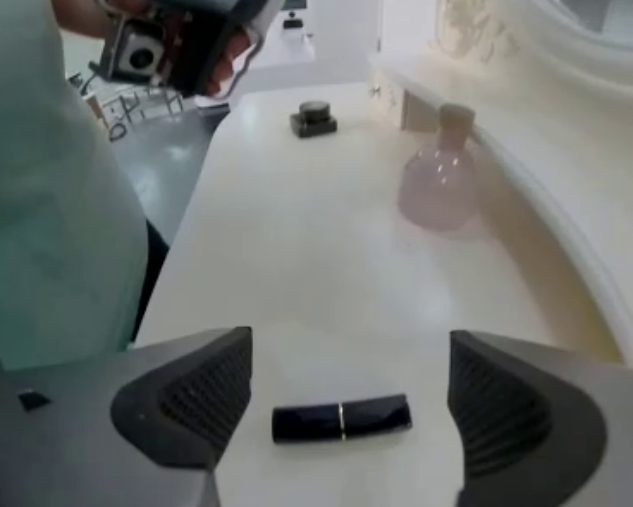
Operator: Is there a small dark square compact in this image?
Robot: Yes
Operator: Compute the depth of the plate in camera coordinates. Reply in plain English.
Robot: I can't see the plate here.
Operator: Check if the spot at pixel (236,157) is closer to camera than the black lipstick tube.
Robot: No
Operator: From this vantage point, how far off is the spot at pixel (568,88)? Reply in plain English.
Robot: I'd say 14.4 centimetres.
